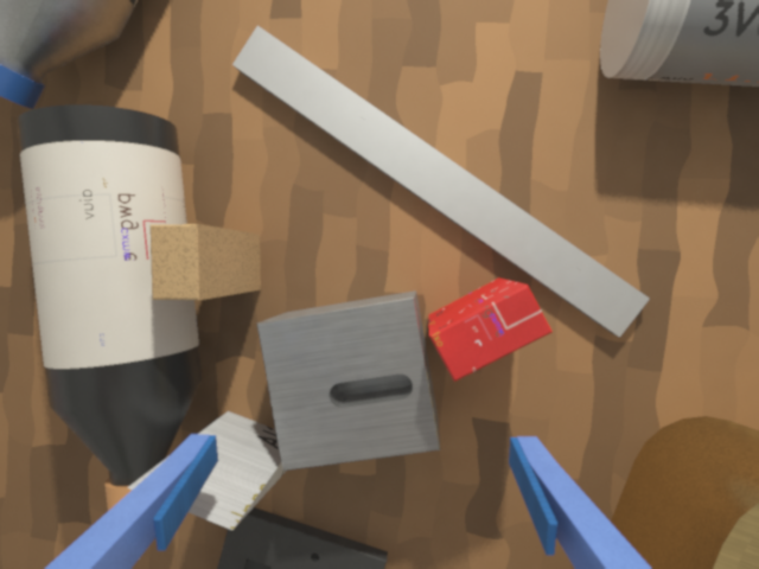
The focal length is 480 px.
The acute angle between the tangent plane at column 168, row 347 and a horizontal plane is 65 deg.
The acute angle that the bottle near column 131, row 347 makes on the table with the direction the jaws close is 85 deg.
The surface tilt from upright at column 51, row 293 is 73 deg.
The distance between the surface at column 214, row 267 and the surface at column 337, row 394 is 8 cm.
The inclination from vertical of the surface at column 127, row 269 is 51 deg.
